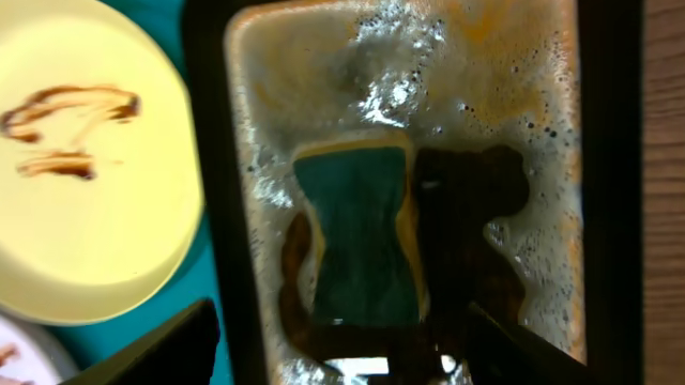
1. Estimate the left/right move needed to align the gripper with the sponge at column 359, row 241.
right 1cm
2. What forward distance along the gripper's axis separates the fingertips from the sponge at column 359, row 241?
roughly 7cm
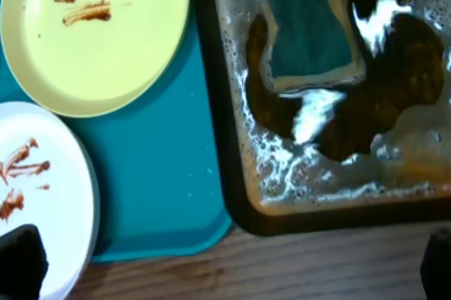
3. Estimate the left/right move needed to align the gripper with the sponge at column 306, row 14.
right 5cm
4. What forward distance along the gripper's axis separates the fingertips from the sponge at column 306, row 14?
roughly 19cm
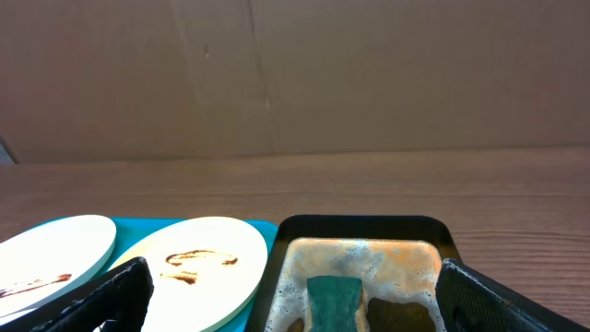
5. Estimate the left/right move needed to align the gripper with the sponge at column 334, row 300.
right 4cm
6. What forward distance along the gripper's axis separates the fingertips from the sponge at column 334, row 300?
roughly 12cm
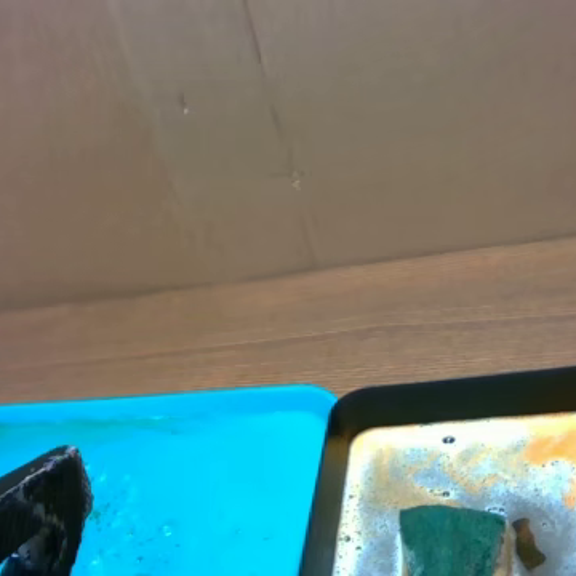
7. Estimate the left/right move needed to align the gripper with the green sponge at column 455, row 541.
right 6cm
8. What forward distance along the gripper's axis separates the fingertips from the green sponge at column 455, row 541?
roughly 10cm
